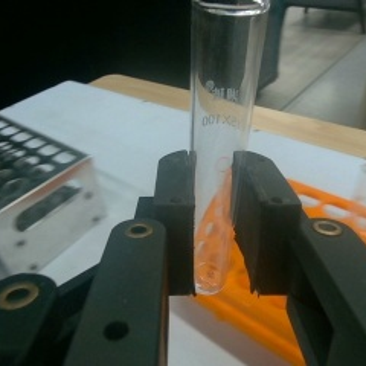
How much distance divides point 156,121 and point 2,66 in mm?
467

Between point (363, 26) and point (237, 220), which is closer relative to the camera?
point (237, 220)

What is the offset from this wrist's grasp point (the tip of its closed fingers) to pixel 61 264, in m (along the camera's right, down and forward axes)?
(-0.118, 0.066, 0.182)

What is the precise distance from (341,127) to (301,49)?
8.527 ft

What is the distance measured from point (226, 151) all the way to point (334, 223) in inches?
1.18

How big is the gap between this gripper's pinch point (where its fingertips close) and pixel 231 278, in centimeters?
11.5

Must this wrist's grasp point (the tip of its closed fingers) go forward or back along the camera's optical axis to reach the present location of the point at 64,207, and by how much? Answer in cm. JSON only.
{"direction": "forward", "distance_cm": 17.9}

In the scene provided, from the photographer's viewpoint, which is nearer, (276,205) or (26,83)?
(276,205)

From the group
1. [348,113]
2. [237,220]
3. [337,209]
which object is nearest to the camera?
[237,220]

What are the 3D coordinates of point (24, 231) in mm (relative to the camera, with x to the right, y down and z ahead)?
(-126, 39, 267)

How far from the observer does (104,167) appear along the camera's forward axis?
40.6 centimetres

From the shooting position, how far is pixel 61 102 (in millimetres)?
560

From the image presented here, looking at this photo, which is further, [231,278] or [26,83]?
[26,83]

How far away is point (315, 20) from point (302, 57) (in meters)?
1.167

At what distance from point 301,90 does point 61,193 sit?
2100mm

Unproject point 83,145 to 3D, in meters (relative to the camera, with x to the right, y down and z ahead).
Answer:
(-0.134, -0.050, 0.448)

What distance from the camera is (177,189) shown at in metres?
0.082

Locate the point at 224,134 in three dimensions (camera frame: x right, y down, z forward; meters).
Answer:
(0.010, -0.011, 0.075)

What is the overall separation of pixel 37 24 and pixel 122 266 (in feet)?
2.842

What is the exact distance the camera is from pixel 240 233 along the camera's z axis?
0.092m

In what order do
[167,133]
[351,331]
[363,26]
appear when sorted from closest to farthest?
[351,331], [167,133], [363,26]

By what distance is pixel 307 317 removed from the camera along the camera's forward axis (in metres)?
0.071

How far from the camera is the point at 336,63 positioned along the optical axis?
244.6 cm

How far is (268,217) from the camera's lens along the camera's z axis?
7.7cm

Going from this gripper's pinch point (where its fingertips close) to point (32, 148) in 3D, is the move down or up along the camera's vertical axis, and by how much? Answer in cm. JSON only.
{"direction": "up", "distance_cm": 3.8}

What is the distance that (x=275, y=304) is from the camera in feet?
0.639

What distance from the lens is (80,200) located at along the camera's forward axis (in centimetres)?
30.2
